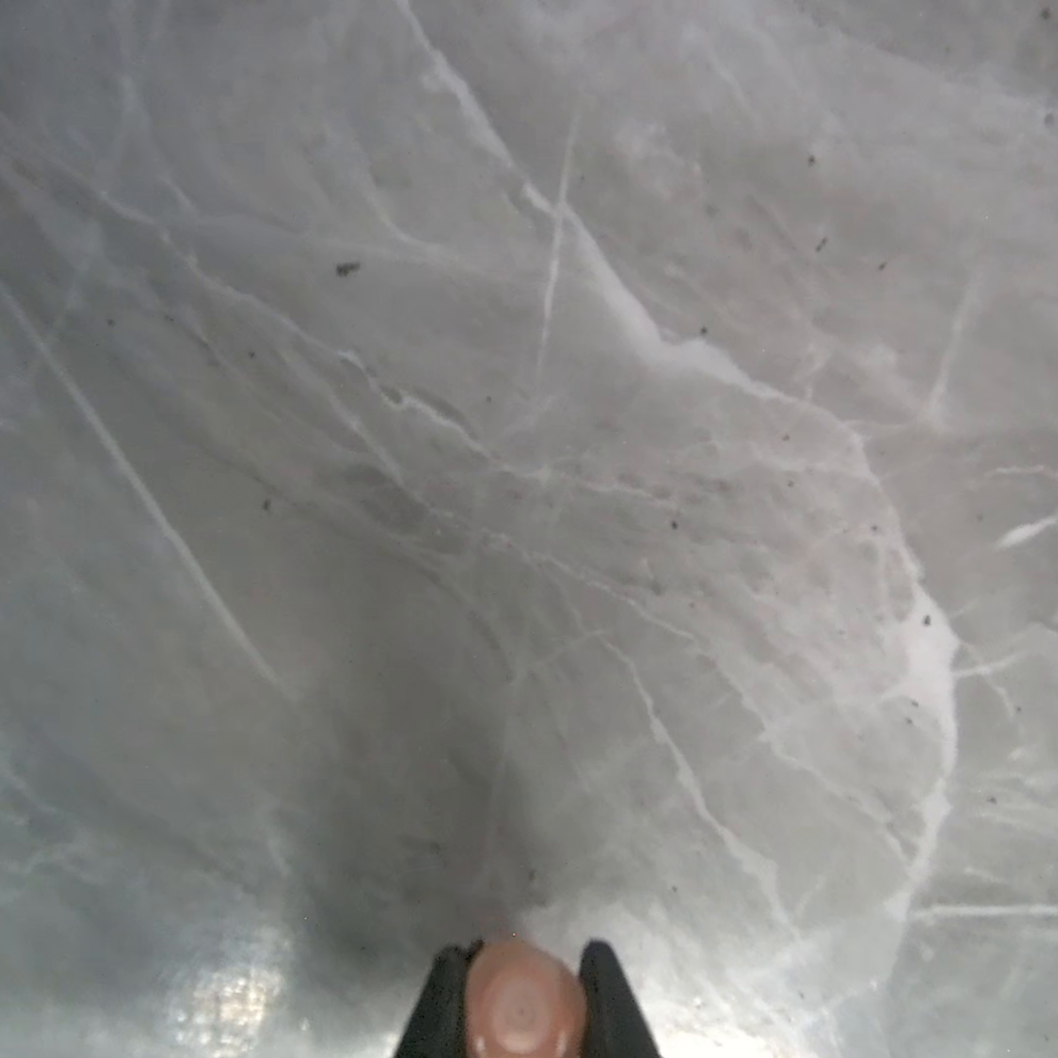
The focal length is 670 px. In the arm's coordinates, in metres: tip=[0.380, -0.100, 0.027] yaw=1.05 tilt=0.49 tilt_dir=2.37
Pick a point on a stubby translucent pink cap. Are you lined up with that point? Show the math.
Stubby translucent pink cap: at (520, 1030)
Going straight down, the gripper lands at: (536, 977)
Error right in the image ~ -0.004 m
Error up in the image ~ 0.001 m
Image right, in the arm's axes = (cos(yaw), sin(yaw)) = (cos(1.05), sin(1.05)) = (0.498, 0.867)
Image up, in the arm's axes = (-sin(yaw), cos(yaw)) = (-0.867, 0.498)
Move = error right * image right + error up * image up = -0.004 * (0.498, 0.867) + 0.001 * (-0.867, 0.498) = (-0.003, -0.003) m
New position = tip + move = (0.380, -0.100) + (-0.003, -0.003) = (0.377, -0.103) m
Length of the move = sqrt((-0.003)**2 + (-0.003)**2) = 0.004 m
Lined up (within 0.02 m)? 0.004 < 0.02, so yes
